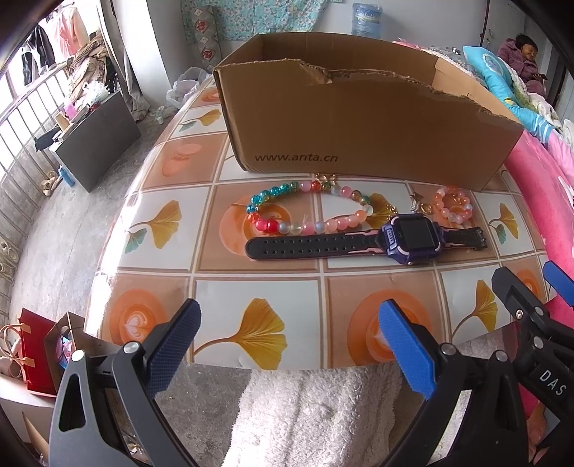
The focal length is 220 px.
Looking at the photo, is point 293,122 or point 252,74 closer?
point 252,74

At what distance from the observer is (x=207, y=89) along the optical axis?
0.346m

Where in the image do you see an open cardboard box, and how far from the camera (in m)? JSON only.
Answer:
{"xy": [359, 119], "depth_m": 0.149}

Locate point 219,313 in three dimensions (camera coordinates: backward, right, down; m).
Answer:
(-0.150, -0.049, 0.052)

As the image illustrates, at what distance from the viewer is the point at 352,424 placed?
127mm

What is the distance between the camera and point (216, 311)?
0.151 m

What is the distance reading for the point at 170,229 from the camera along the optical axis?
7.39 inches

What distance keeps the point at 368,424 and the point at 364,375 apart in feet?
0.180

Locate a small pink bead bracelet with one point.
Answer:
(453, 210)

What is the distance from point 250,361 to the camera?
0.441 ft

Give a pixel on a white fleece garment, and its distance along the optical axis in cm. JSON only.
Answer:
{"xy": [316, 413], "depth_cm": 13.3}

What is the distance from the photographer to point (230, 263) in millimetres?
169

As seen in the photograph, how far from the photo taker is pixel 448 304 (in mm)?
141

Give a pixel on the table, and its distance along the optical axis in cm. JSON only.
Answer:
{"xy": [258, 295], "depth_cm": 15.6}

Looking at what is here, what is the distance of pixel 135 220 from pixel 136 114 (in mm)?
1801

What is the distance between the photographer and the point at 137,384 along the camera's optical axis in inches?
1.81

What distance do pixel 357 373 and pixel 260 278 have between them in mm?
107

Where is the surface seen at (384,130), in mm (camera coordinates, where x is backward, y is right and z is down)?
(-154, 81, -93)

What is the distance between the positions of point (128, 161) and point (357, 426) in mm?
1514

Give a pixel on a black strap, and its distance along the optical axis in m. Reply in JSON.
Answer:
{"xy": [353, 244], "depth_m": 0.168}

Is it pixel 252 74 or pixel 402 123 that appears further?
pixel 402 123
